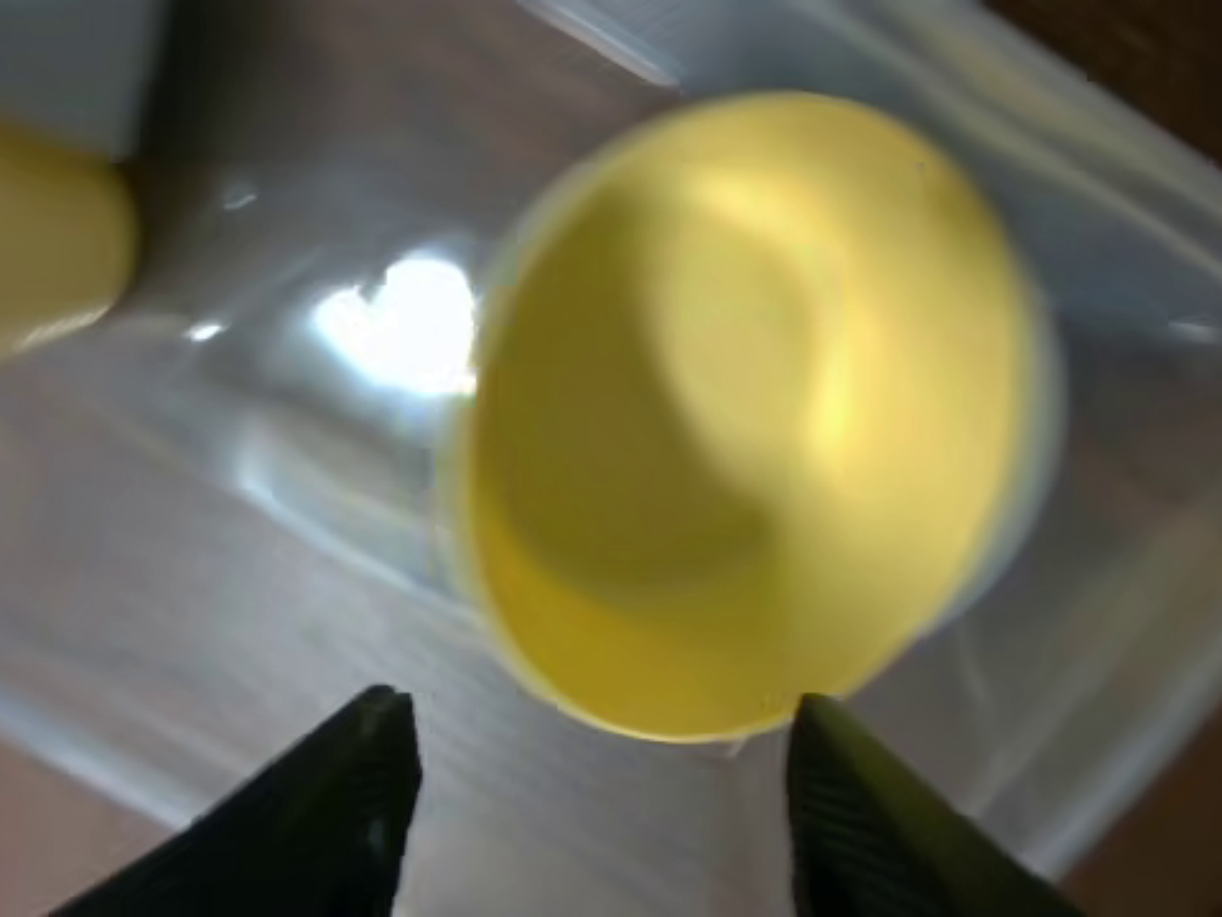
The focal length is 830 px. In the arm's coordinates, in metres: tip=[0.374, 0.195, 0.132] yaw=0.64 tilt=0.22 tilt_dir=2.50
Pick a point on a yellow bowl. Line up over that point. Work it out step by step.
Yellow bowl: pixel (752, 406)
Spot straight below the gripper: (622, 507)
Error right in the picture ≈ 0.031 m
Error up in the picture ≈ 0.023 m
Picture right, in the arm's axes = (cos(yaw), sin(yaw)) = (cos(0.64), sin(0.64)) = (0.802, 0.597)
Picture up, in the arm's axes = (-sin(yaw), cos(yaw)) = (-0.597, 0.802)
Move = error right × picture right + error up × picture up = 0.031 × (0.802, 0.597) + 0.023 × (-0.597, 0.802) = (0.011, 0.037) m
New position = tip + move = (0.374, 0.195) + (0.011, 0.037) = (0.385, 0.232) m
Length of the move = √(0.011² + 0.037²) = 0.039 m
Already lined up (within 0.02 m)? 0.039 ≥ 0.02, so no
